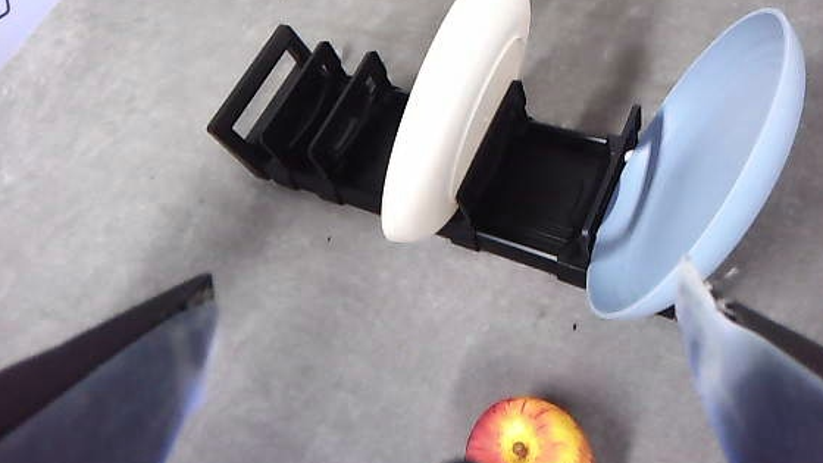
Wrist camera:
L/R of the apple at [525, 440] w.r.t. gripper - right
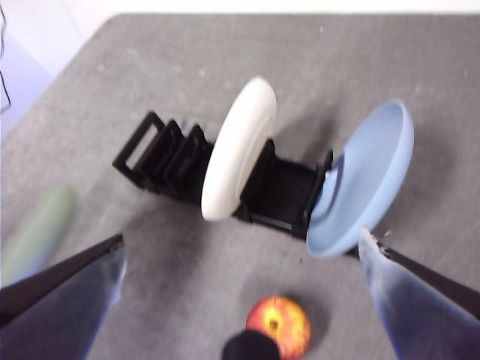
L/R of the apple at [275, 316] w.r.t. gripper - right
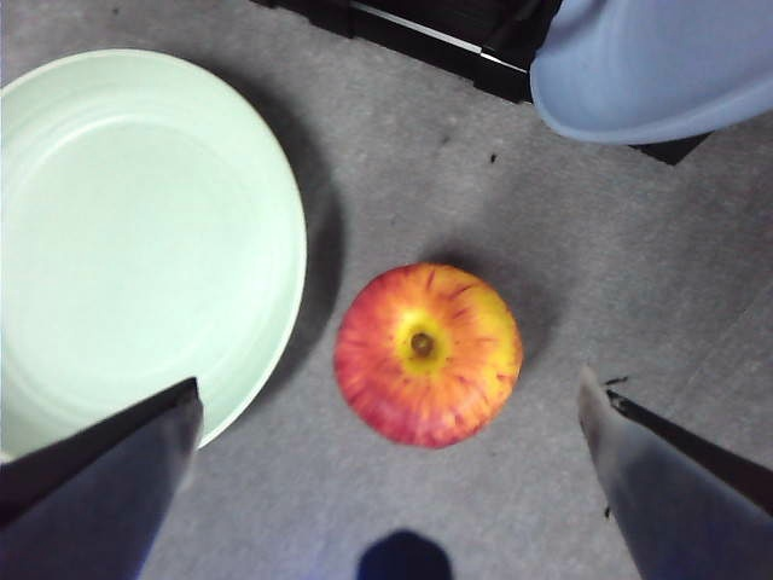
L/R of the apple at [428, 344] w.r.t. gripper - right
